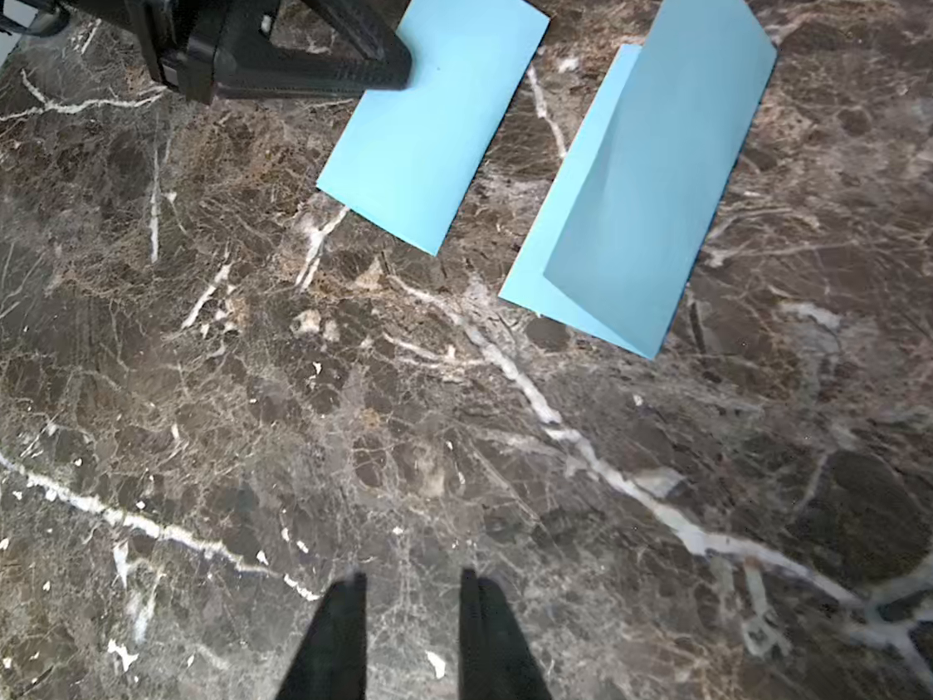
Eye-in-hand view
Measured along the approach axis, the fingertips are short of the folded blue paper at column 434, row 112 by 18 cm.
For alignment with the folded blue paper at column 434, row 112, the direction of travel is right.
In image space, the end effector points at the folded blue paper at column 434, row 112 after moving up.
